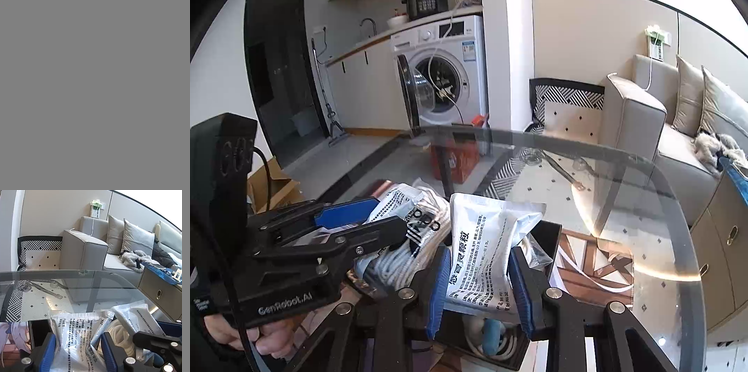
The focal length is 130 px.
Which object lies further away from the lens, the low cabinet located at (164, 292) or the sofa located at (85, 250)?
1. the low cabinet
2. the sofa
2.
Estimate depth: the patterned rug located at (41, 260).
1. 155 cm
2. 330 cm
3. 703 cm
1.
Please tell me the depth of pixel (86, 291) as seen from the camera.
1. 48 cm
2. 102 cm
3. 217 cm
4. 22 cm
1.
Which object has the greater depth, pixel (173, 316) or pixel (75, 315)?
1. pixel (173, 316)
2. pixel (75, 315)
1.
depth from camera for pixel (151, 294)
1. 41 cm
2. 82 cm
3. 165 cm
2.
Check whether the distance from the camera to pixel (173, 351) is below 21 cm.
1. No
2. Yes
2.
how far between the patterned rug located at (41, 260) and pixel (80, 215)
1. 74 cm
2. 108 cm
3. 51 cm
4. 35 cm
1.
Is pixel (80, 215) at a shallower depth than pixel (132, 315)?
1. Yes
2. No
2.
